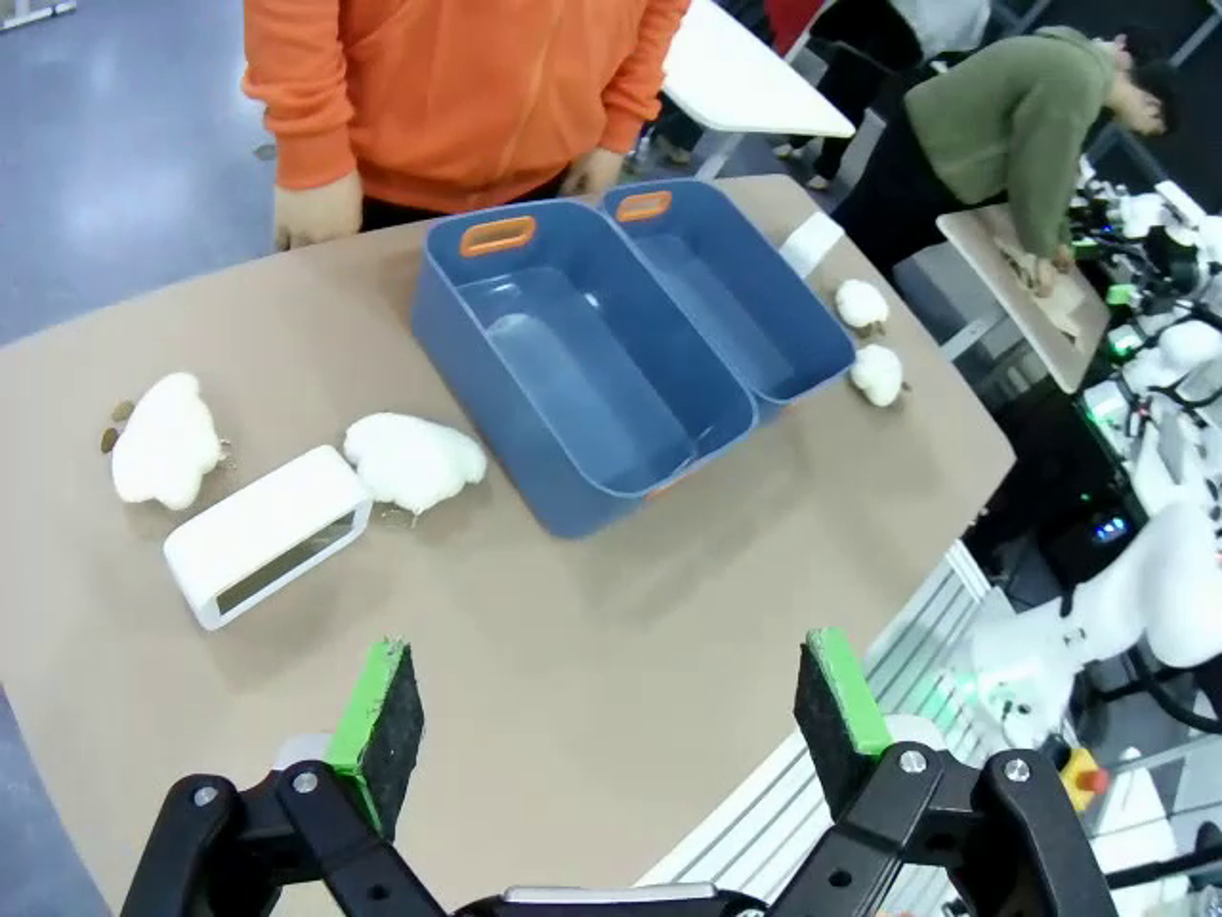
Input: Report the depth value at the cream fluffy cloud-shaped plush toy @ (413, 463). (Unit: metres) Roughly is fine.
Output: Approximately 0.48 metres.
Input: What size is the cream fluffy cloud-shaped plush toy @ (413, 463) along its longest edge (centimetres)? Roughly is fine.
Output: Approximately 10 centimetres.
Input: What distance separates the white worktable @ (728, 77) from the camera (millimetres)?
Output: Approximately 1227 millimetres.
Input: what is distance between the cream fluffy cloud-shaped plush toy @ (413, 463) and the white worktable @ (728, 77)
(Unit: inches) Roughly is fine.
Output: Approximately 45 inches.
